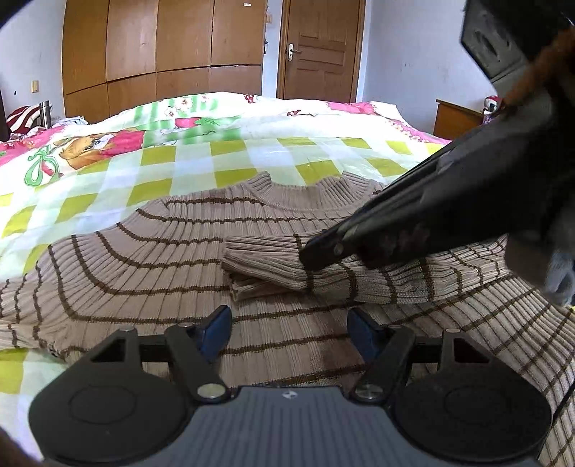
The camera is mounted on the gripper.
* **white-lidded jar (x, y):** No white-lidded jar in this image.
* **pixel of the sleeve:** column 288, row 269
